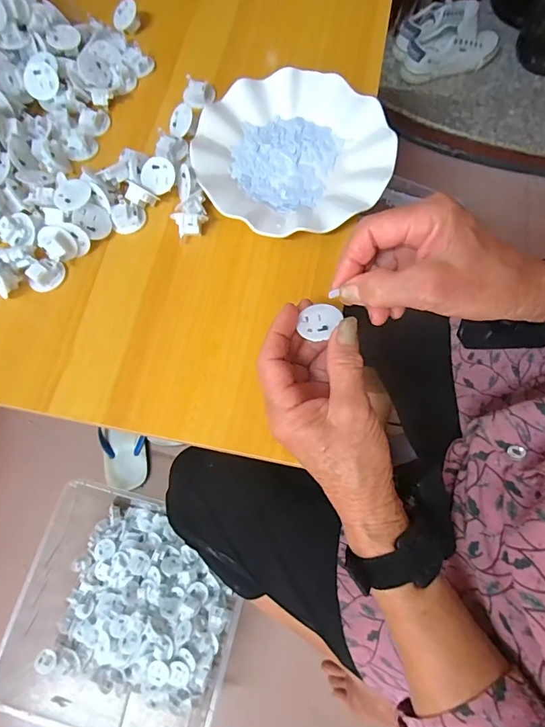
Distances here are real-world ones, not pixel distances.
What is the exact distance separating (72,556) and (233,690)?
338 mm

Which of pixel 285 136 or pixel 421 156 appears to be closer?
pixel 285 136

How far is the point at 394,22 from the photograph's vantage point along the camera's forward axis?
105.1 centimetres

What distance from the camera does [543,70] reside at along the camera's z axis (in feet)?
3.503

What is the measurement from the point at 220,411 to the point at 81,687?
1.916 feet

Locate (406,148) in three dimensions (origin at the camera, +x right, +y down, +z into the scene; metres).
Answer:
(0.324, -0.522, 1.074)

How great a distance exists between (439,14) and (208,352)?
115.6cm

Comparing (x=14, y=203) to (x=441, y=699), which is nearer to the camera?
(x=441, y=699)

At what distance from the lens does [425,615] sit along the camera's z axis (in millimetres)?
274

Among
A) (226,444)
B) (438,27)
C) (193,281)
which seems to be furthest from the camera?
(438,27)

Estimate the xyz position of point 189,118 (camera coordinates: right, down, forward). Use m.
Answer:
(-0.080, -0.238, 0.430)

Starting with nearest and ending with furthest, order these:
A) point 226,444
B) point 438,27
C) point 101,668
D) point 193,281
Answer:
point 226,444 → point 193,281 → point 101,668 → point 438,27

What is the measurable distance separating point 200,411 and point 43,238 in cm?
20.4

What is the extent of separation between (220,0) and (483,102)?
0.721m

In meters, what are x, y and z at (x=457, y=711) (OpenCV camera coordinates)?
(0.108, 0.203, 0.260)

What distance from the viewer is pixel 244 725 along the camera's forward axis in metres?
0.702

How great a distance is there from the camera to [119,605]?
2.249ft

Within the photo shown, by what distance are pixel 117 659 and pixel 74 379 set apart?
0.529m

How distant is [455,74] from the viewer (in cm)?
106.4

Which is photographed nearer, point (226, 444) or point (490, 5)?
point (226, 444)

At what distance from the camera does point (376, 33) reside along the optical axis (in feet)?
2.016

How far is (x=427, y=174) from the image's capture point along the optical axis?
1.065 m

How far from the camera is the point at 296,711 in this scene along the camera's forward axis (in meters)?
0.721
